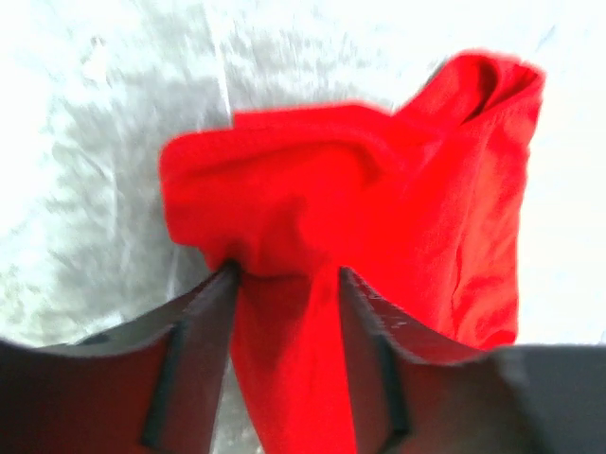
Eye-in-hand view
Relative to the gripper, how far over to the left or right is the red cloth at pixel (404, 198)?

Right: 5.5 cm

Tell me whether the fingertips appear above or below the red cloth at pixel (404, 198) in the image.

Below

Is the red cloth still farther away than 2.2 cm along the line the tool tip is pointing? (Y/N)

Y

